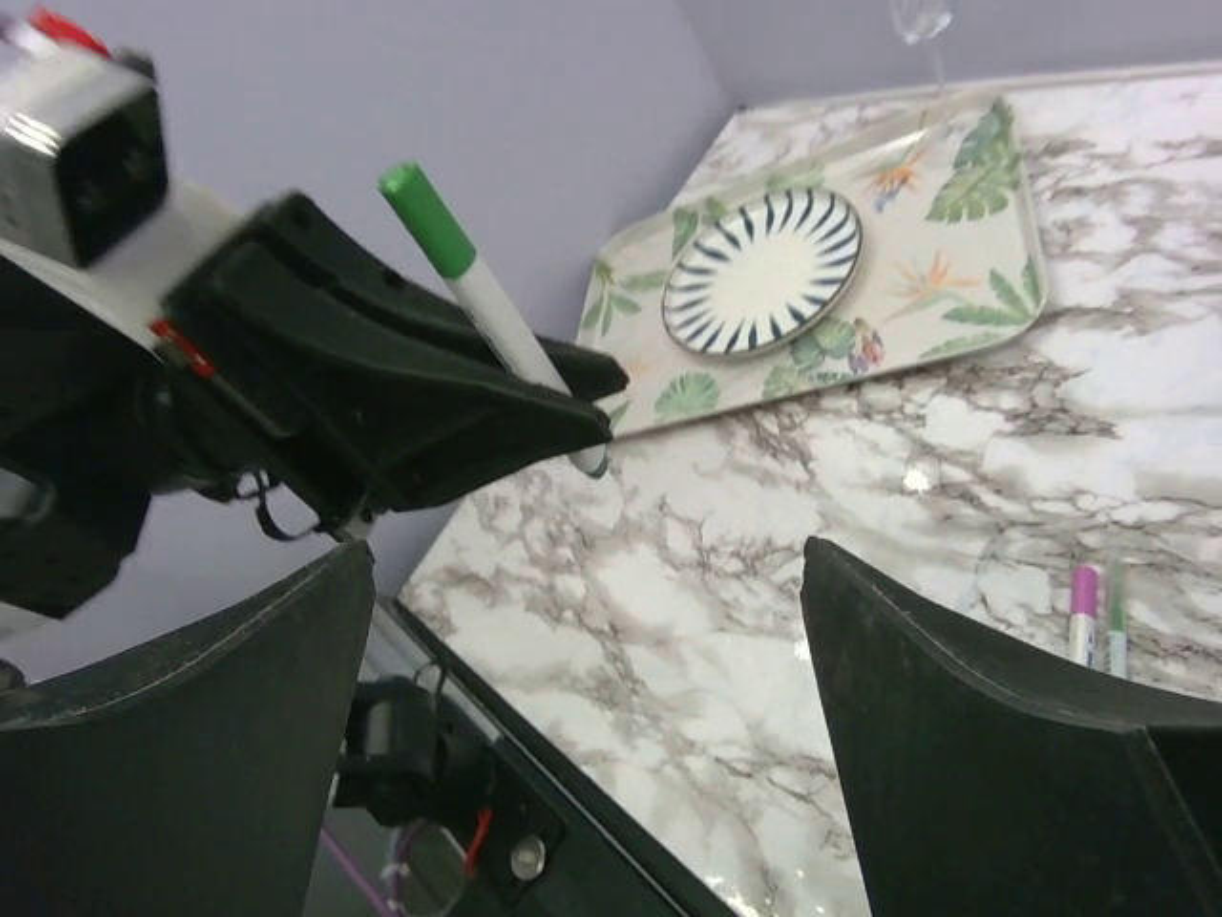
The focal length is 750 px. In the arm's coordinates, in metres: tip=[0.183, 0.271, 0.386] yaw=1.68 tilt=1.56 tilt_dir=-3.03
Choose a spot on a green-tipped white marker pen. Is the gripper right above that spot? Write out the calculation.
Green-tipped white marker pen: pixel (405, 186)
Where the gripper would land: (990, 872)
Error right in the image: about -0.024 m
Error up in the image: about 0.094 m
Image right, in the arm's axes = (cos(yaw), sin(yaw)) = (cos(1.68), sin(1.68)) = (-0.109, 0.994)
Image up, in the arm's axes = (-sin(yaw), cos(yaw)) = (-0.994, -0.109)
Move = error right * image right + error up * image up = -0.024 * (-0.109, 0.994) + 0.094 * (-0.994, -0.109) = (-0.091, -0.034) m
Target = tip + move = (0.183, 0.271) + (-0.091, -0.034) = (0.092, 0.237) m
Length of the move = sqrt((-0.091)^2 + (-0.034)^2) = 0.097 m
Lined up (within 0.02 m)? 0.097 >= 0.02, so no
